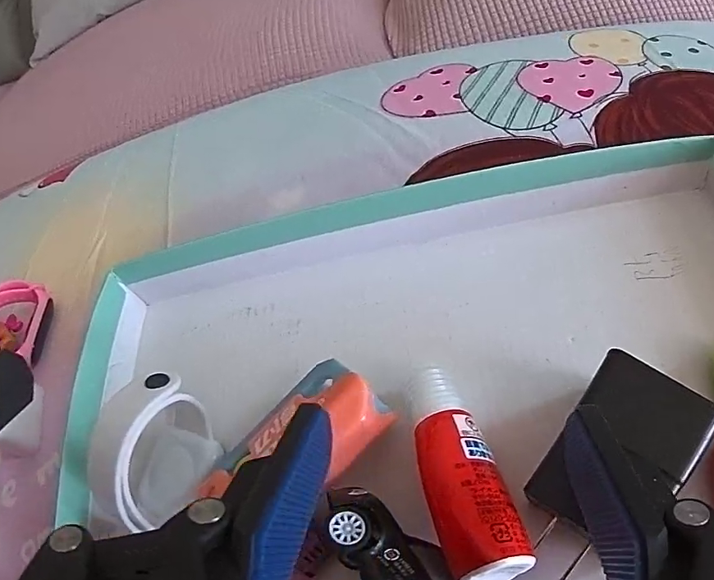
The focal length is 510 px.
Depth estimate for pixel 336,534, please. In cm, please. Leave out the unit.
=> 12.6
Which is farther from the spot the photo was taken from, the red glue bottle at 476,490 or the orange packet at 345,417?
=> orange packet
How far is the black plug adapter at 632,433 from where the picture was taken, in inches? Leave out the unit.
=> 4.7
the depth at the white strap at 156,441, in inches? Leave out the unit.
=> 7.3
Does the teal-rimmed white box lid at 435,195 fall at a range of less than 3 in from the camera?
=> No.
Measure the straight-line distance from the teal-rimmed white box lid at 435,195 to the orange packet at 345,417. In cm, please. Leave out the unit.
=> 9.8
